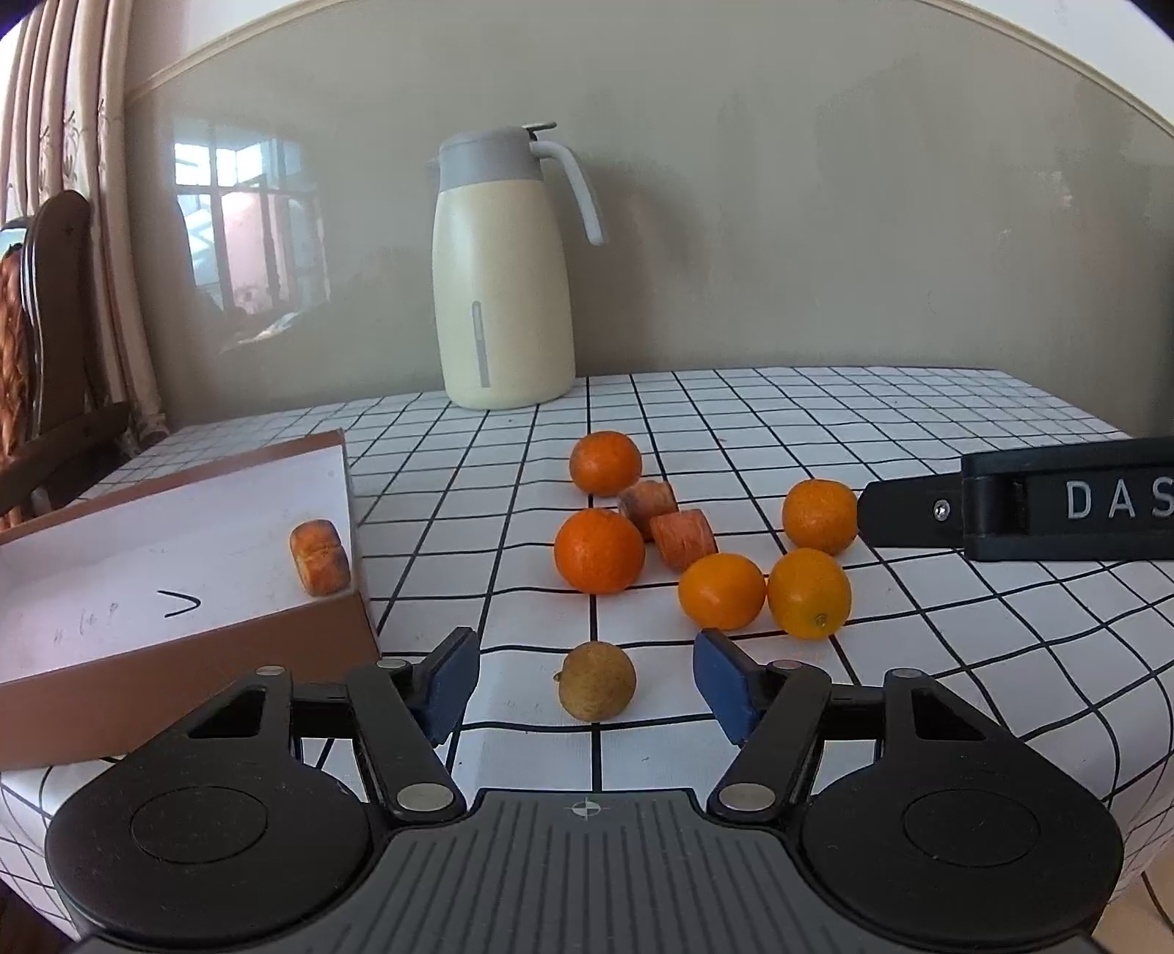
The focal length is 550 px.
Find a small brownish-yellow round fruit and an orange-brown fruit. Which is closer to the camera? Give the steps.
Small brownish-yellow round fruit: at (596, 680), depth ≈ 16.6 cm
Orange-brown fruit: at (596, 544), depth ≈ 22.7 cm
Comparison: 16.6 < 22.7
Closer: small brownish-yellow round fruit
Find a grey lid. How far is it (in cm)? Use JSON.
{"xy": [491, 153], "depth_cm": 41.2}
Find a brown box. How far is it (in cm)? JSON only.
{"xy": [132, 664], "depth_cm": 13.7}
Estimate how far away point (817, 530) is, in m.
0.238
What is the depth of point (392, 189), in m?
0.531
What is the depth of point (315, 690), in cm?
8.5
